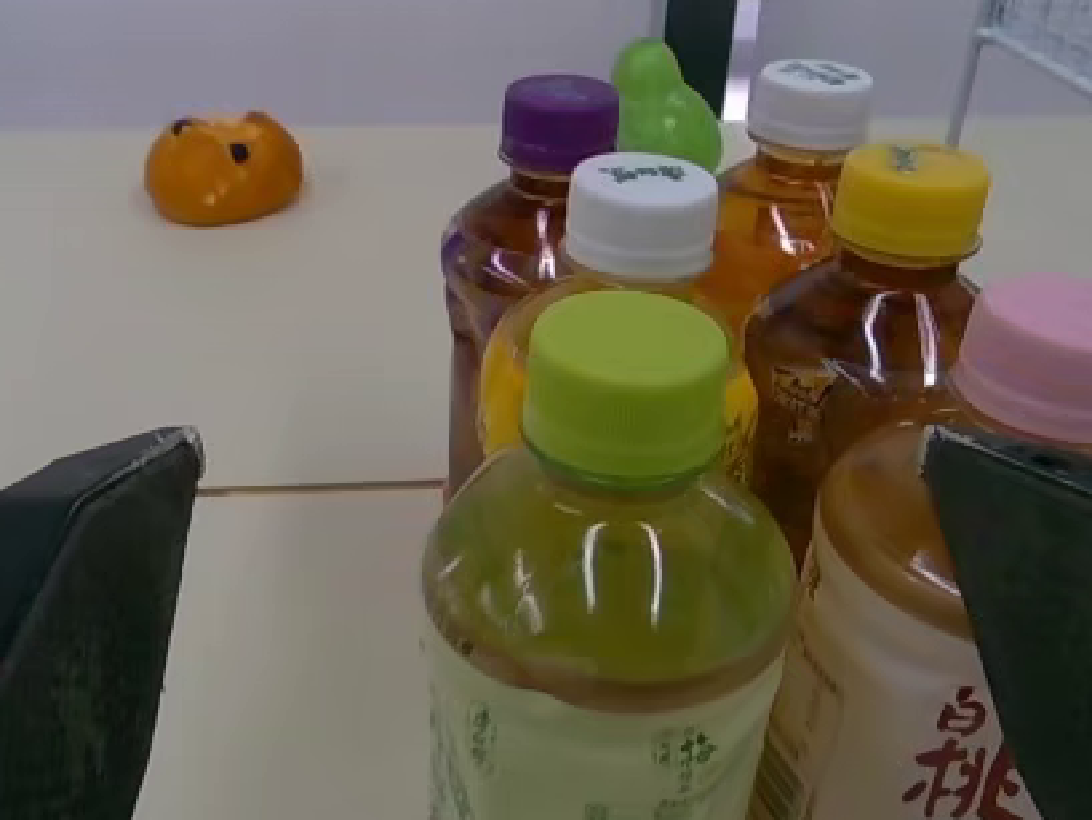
To slide the purple-capped bottle at (x=503, y=239) until it touches the orange toy, which way, left or right, must the purple-capped bottle at (x=503, y=239) be pushed as seen in the image?
=> Left
As a diptych made by cutting this image in two, which panel omits the orange toy, right or left?
=> Right
To make the yellow-capped bottle at (x=853, y=343)'s bounding box enclose the purple-capped bottle at (x=503, y=239) as well, do you extend it on the left or right side?
=> Left
If the purple-capped bottle at (x=503, y=239) and the orange toy were slid sideways until both sat on one line of sight from the camera, which would block the view of the other, the purple-capped bottle at (x=503, y=239) or the orange toy?
=> The purple-capped bottle
If the photo is trimmed a little at a time from the top, which of the yellow-capped bottle at (x=853, y=343) or the orange toy gets cut off first?
=> The orange toy
If the two objects were actually the same size, which would look bigger in the image, the orange toy or the purple-capped bottle at (x=503, y=239)?
=> The purple-capped bottle
